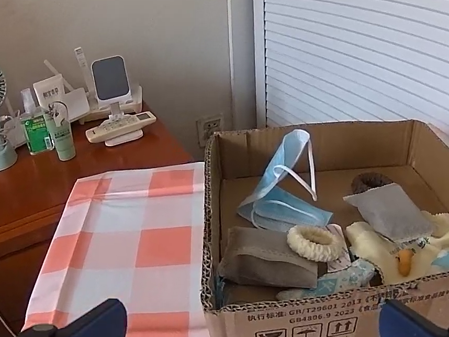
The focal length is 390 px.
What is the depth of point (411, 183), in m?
0.432
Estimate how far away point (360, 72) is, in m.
0.694
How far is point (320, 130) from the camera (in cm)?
43.2
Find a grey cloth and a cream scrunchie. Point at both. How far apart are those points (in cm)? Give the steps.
Grey cloth: pixel (258, 257), depth: about 30.9 cm
Cream scrunchie: pixel (314, 242), depth: about 33.5 cm
Difference across the image: about 4.9 cm
Depth difference = 33.5 - 30.9 = 2.6 cm
Straight-line distance = sqrt(difference across the image^2 + depth difference^2) = sqrt(4.9^2 + 2.6^2) = 5.5 cm
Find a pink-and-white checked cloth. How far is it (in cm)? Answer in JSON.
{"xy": [127, 240], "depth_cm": 39.4}
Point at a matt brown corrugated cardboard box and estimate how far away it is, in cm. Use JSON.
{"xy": [258, 330], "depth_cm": 23.9}
